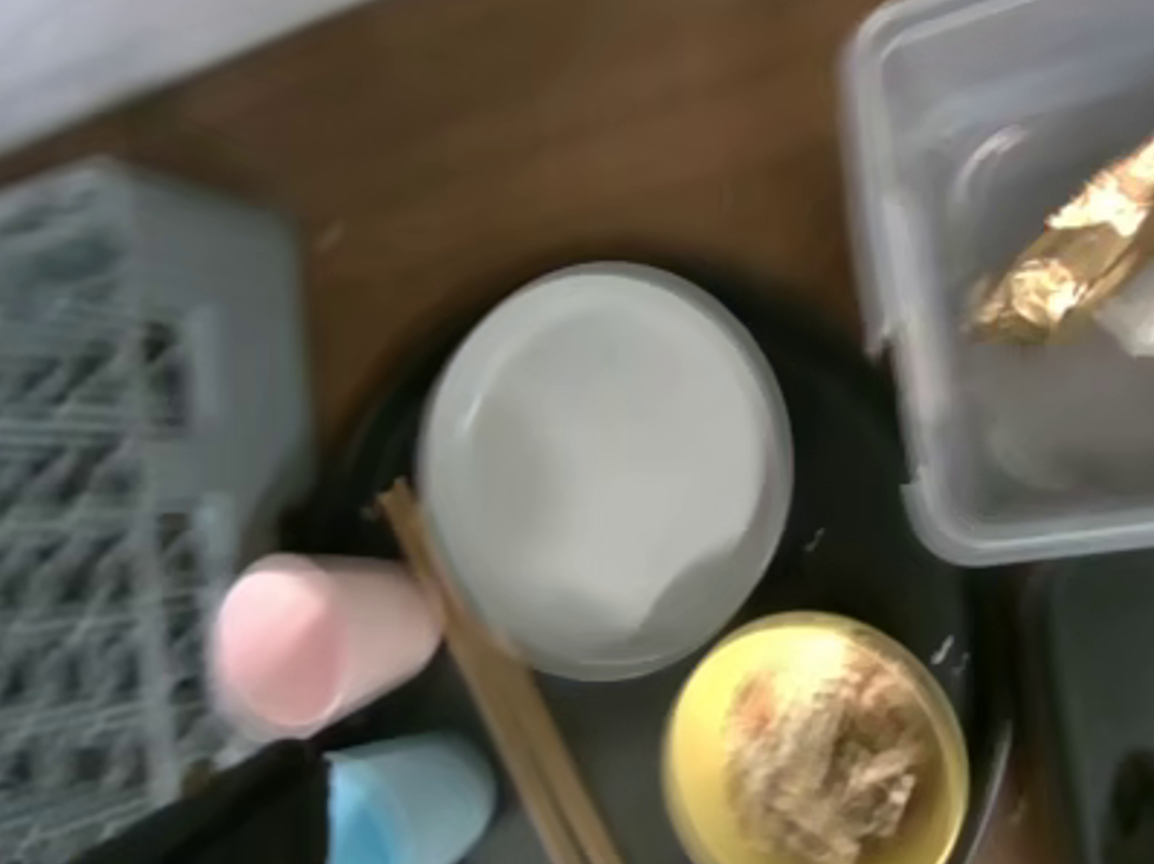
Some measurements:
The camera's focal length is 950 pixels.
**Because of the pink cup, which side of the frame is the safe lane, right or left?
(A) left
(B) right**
(B)

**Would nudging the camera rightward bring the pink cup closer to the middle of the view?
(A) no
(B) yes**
(A)

